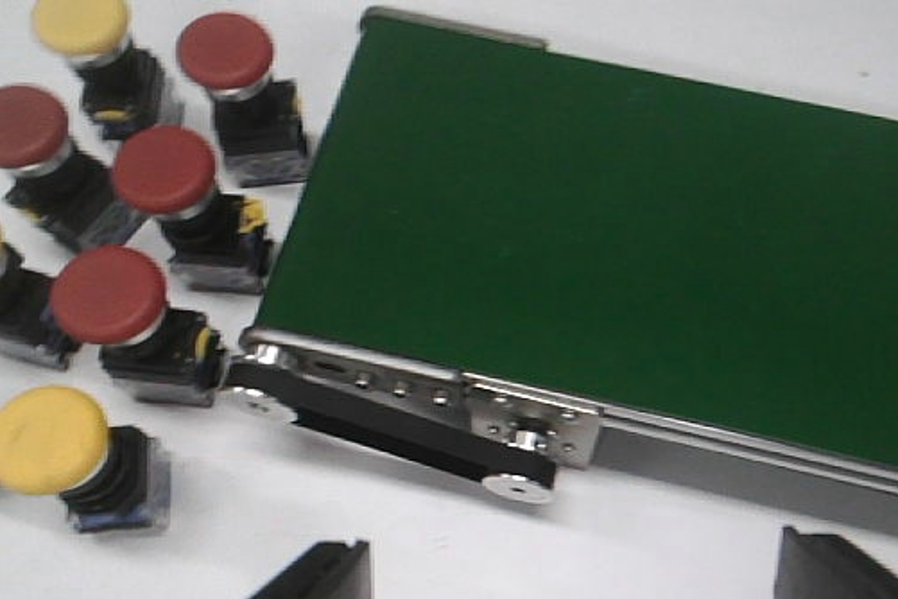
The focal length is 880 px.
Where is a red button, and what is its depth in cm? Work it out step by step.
Pixel: (110, 295)
Edge pixels: (51, 295), (165, 295)
Apparent span = 165 - 51 = 114 px
Actual span ≈ 3.8 cm
Depth = focal length * actual span / apparent span = 880 * 3.8 / 114 = 29.3 cm
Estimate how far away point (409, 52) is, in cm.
36.2
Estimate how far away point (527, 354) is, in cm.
31.5
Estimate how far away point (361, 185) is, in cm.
33.8
